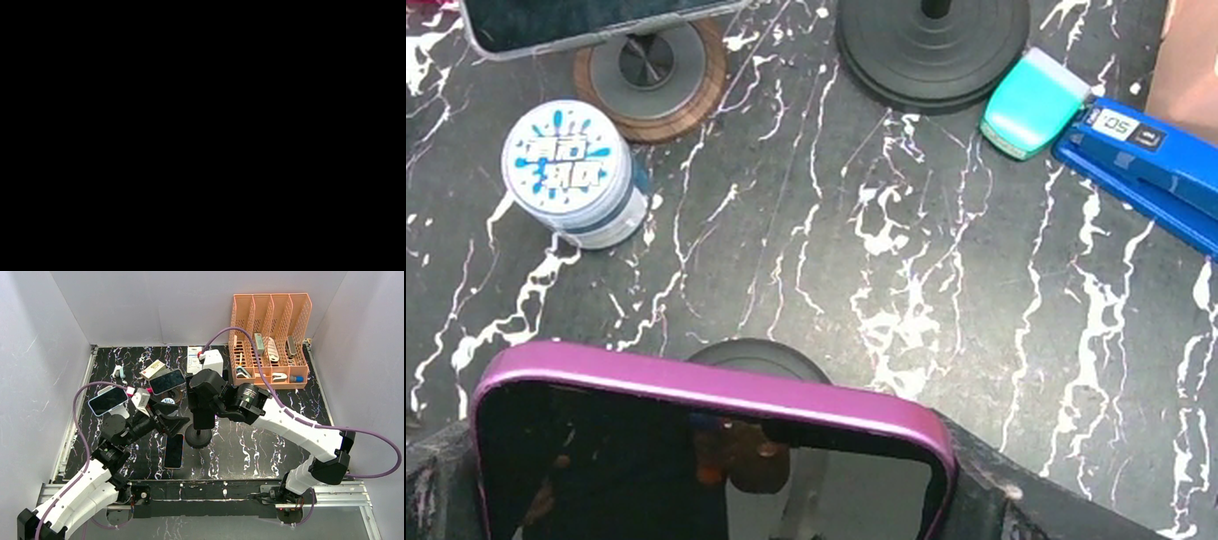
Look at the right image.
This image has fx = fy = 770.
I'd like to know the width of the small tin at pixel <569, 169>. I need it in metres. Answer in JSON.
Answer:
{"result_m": 0.086}
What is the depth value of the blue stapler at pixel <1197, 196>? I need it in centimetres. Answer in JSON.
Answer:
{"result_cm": 39.5}
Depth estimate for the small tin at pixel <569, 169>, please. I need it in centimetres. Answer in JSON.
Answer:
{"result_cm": 39.2}
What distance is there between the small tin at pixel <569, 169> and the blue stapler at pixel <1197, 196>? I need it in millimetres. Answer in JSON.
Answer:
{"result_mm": 327}
